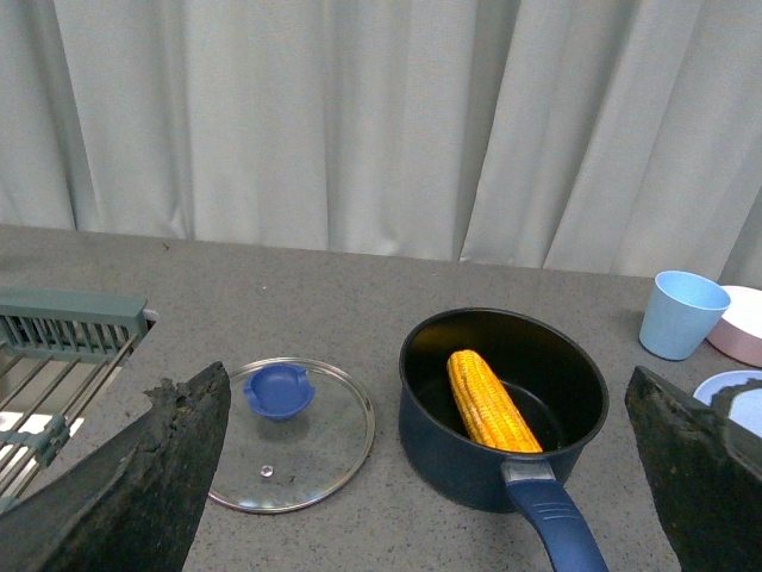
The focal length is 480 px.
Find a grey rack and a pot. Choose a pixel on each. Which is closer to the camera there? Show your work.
Grey rack: pixel (60, 346), depth: about 60.9 cm
Pot: pixel (476, 453), depth: about 33.4 cm
Compare the depths: 33.4 < 60.9
Closer: pot
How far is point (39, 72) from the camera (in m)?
0.62
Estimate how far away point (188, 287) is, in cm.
62.0
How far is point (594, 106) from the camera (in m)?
0.59
